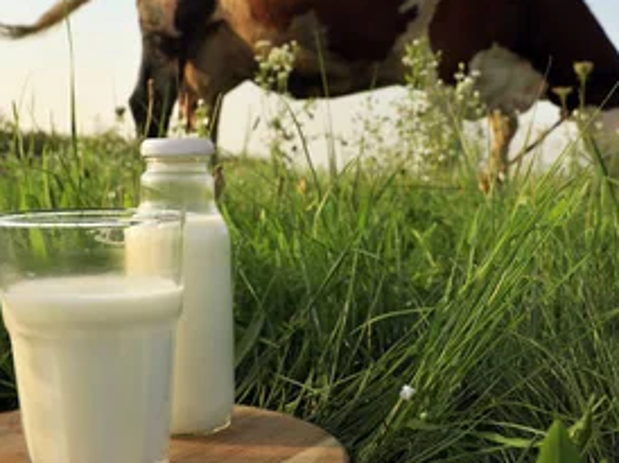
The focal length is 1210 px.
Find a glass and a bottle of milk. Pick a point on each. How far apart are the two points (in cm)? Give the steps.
Glass: at (91, 344), depth: about 54.6 cm
Bottle of milk: at (202, 283), depth: about 63.1 cm
Gap in the image plane: about 4.5 cm
Depth gap = 63.1 - 54.6 = 8.5 cm
Total distance = sqrt(gap in the image plane^2 + depth gap^2) = sqrt(4.5^2 + 8.5^2) = 9.6 cm
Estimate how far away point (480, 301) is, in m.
0.67
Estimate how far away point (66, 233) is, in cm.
54.4
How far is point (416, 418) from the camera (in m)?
0.63
